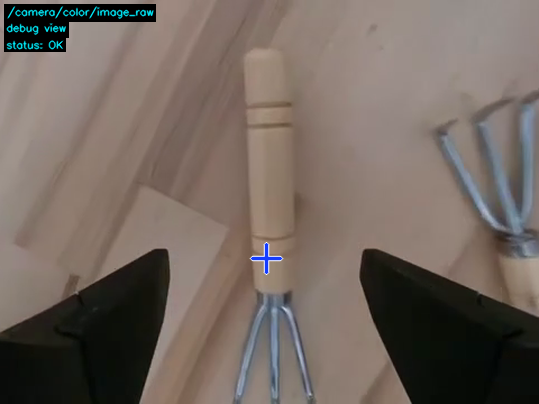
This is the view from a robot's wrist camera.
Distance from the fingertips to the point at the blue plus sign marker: 3.4 cm.
